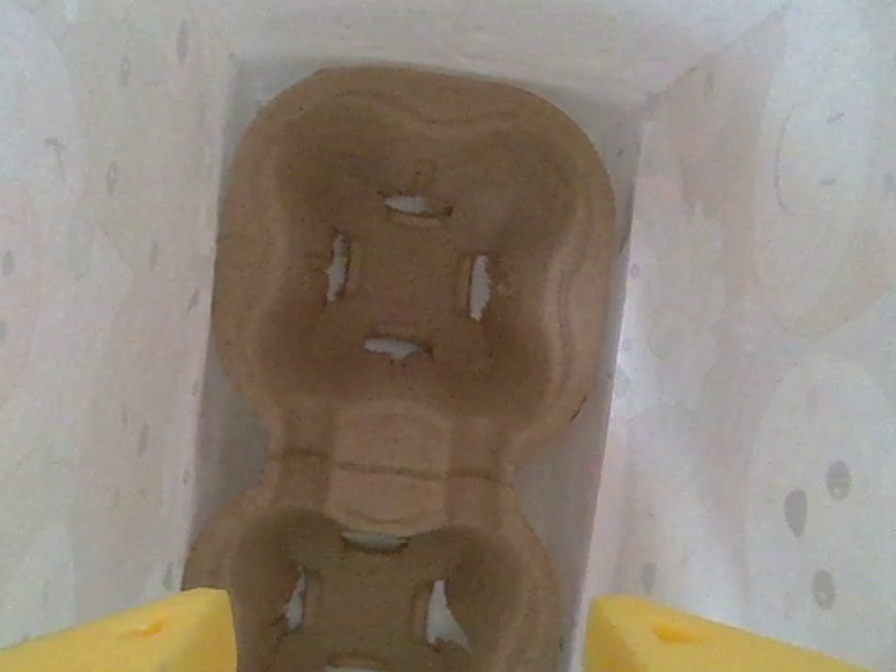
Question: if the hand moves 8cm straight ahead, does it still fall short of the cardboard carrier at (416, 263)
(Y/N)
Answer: Y

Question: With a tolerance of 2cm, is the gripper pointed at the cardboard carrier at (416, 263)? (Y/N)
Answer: Y

